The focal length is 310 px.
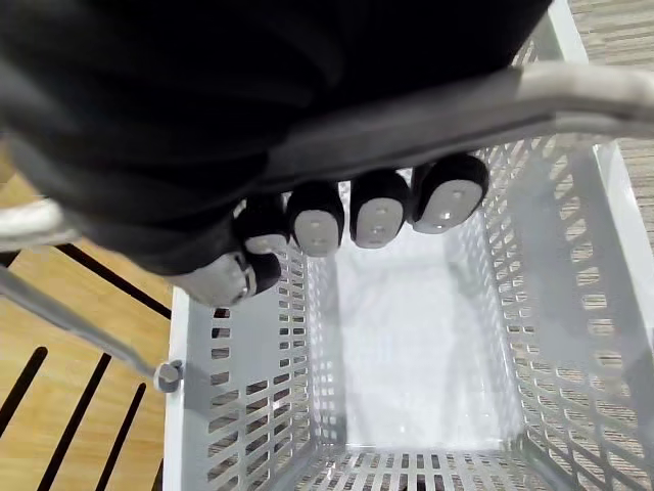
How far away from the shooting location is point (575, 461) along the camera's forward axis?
21.0 cm

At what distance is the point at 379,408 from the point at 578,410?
18.4 centimetres

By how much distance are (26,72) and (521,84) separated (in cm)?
8.2

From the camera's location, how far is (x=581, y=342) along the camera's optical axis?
168 millimetres

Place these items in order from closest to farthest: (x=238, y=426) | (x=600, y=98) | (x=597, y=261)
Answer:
(x=600, y=98) → (x=597, y=261) → (x=238, y=426)

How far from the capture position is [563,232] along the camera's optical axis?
6.90 inches

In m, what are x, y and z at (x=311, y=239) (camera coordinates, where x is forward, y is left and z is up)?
(0.093, 0.002, 0.005)

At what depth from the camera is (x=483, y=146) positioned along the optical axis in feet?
0.244

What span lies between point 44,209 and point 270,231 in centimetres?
5.7

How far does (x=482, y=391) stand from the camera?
0.998 feet

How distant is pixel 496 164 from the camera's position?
0.874ft

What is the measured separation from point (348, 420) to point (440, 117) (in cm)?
34.1

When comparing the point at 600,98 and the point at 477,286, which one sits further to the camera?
the point at 477,286

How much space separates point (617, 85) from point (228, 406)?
0.248 metres

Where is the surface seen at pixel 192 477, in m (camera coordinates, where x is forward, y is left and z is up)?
(0.186, 0.076, -0.133)

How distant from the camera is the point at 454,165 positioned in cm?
7.5

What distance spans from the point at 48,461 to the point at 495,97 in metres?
0.482

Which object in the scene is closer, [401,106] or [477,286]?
[401,106]

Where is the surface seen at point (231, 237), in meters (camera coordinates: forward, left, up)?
(0.079, 0.022, 0.005)

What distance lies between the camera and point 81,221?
5.6 centimetres

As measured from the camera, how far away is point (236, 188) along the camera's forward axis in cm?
6.1

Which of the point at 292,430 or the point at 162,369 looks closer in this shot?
the point at 162,369

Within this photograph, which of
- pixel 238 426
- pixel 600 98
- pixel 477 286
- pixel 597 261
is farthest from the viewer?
pixel 477 286
